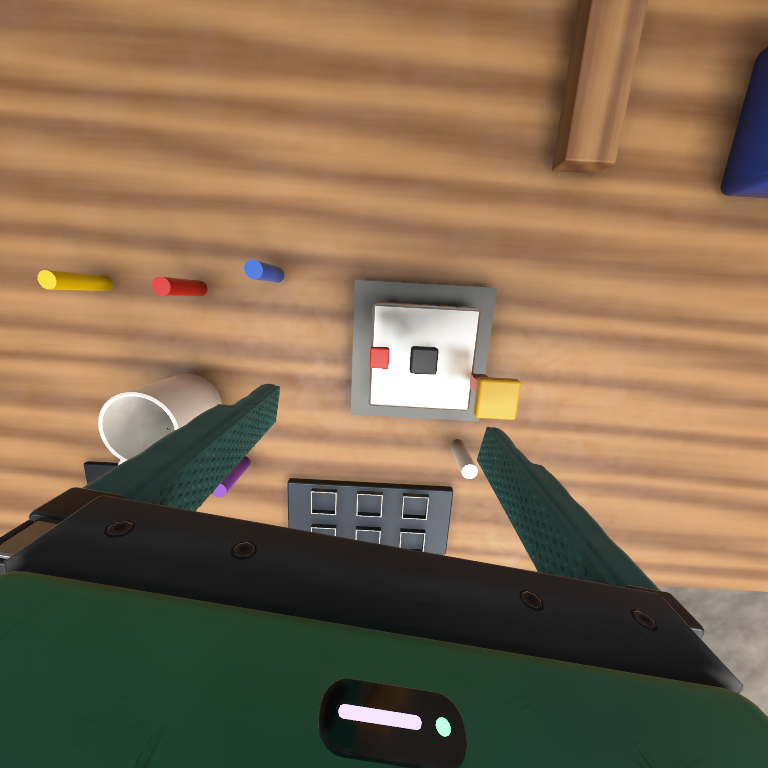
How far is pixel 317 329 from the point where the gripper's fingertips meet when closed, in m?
0.223

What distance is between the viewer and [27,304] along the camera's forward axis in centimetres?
39.2

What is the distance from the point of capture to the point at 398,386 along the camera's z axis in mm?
359

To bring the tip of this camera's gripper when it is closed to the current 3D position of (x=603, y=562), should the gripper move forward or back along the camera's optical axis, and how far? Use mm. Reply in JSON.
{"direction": "back", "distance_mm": 107}

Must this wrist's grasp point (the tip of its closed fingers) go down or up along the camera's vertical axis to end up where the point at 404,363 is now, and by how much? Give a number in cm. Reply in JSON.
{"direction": "up", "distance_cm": 4.7}

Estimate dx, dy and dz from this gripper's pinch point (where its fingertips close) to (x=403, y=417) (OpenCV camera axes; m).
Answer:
(0.027, 0.018, 0.216)

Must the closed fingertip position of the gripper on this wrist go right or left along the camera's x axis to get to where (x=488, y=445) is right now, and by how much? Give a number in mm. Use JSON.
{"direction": "right", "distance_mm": 64}

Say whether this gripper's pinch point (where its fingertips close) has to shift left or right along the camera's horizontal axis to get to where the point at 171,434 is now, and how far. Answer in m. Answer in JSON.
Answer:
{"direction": "left", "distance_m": 0.076}

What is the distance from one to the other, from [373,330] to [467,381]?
0.376 ft

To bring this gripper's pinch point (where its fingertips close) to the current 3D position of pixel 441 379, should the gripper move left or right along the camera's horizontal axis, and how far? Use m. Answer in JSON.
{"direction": "right", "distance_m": 0.064}

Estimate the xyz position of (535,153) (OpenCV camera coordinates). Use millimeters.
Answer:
(159, -242, 348)

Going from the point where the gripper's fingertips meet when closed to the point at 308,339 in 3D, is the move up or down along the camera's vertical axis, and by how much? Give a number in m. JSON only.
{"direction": "up", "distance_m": 0.079}

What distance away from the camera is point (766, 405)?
41.4cm

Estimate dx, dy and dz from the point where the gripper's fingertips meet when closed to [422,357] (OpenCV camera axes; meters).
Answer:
(0.041, -0.052, 0.130)

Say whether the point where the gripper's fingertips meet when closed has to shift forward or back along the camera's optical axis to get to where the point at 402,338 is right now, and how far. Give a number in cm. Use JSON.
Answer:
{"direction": "forward", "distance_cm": 13.9}

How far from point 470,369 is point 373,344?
107 mm

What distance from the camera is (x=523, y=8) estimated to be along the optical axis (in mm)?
318

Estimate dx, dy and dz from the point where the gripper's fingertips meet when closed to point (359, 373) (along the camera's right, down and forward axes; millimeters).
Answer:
(-27, -37, 181)

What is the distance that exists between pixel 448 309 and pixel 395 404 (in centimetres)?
11.5

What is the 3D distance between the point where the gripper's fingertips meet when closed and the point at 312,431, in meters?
0.242
